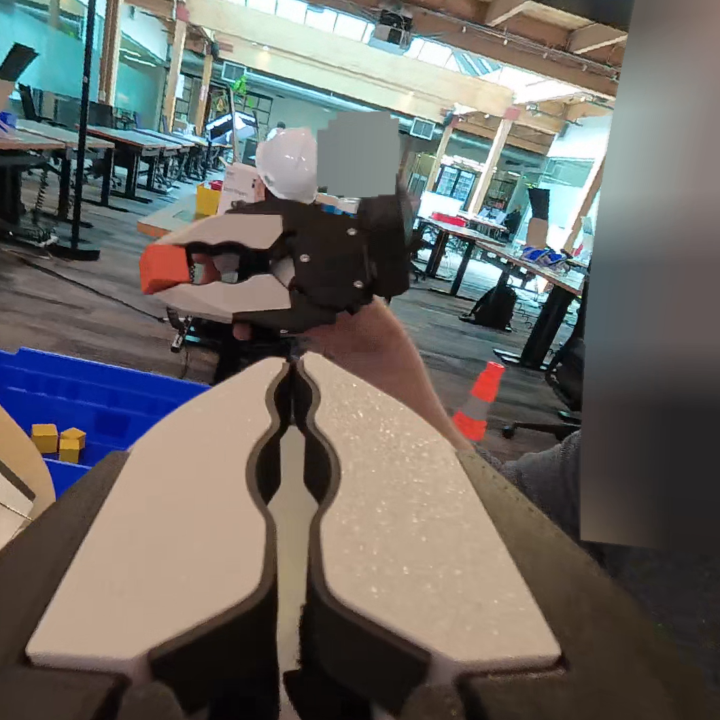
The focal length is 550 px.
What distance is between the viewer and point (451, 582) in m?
0.071

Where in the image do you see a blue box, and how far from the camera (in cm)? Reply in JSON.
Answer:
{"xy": [92, 401], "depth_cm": 61.2}

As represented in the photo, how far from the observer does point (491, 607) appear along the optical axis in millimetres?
69

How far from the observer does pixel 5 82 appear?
297.0cm

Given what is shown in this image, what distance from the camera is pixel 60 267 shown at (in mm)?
3529

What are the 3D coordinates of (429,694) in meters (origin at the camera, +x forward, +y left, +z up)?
(0.057, -0.007, -0.037)

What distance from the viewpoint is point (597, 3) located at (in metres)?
4.156

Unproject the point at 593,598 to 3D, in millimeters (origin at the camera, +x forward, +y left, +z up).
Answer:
(71, -29, -31)

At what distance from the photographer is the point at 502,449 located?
2943 millimetres

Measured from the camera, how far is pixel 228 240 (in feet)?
1.251

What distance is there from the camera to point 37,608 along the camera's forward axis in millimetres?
61
